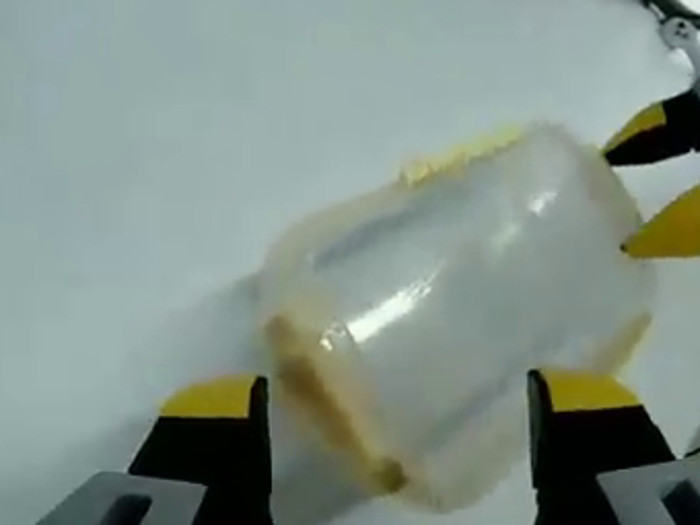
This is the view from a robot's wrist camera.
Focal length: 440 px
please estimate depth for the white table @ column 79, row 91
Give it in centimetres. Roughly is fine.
19
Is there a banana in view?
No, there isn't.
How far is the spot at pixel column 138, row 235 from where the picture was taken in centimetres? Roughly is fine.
18
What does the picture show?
It shows a see-through, rounded object with yellowish edges on a pale surface, with black-and-yellow gripper tips around it.
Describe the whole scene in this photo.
A clear, shiny, rounded object with yellowish patches along its edges lies on a plain whitish surface. Two black-and-yellow gripper fingers reach in from the bottom of the view. More black-and-yellow tips, which look like part of another gripper, come in from the right.
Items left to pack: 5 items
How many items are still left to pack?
There are 5 items left to pack.
